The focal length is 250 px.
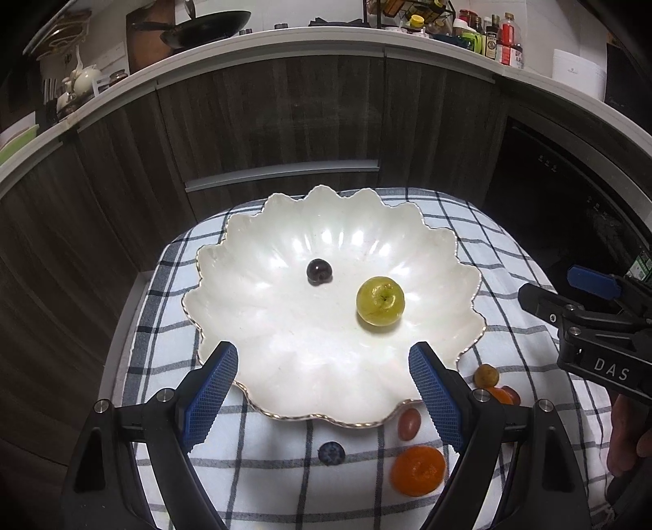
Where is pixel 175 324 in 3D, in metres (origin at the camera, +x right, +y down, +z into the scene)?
(-0.177, 0.056, 0.260)

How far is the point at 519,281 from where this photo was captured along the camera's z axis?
281mm

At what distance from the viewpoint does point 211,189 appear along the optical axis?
2.219 feet

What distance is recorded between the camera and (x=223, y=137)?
0.56 m

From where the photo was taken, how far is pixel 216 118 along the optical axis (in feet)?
1.70

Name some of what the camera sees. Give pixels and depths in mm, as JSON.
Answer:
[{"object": "yellow-green round fruit", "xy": [380, 301], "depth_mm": 230}, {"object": "white scalloped bowl", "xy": [280, 326], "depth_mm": 256}, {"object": "blueberry", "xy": [331, 453], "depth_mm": 166}, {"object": "checked cloth", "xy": [285, 469], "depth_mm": 165}, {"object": "small dark fruit", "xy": [319, 270], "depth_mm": 280}]

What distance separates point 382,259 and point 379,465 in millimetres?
238

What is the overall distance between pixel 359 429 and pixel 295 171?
65.2cm

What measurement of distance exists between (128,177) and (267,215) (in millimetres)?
659

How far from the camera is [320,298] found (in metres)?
0.28

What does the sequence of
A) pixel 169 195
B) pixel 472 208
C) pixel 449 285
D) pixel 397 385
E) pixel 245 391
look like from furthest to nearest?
1. pixel 169 195
2. pixel 472 208
3. pixel 449 285
4. pixel 397 385
5. pixel 245 391

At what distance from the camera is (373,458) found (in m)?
0.17

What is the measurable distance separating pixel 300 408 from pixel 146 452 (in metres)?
0.18

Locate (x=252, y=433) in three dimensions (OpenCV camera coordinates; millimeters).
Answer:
(-63, 139, 186)

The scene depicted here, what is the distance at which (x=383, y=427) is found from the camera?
18.9cm

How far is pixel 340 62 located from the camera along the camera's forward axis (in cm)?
44.0

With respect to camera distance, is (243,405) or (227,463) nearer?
(227,463)

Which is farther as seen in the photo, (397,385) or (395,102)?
(395,102)
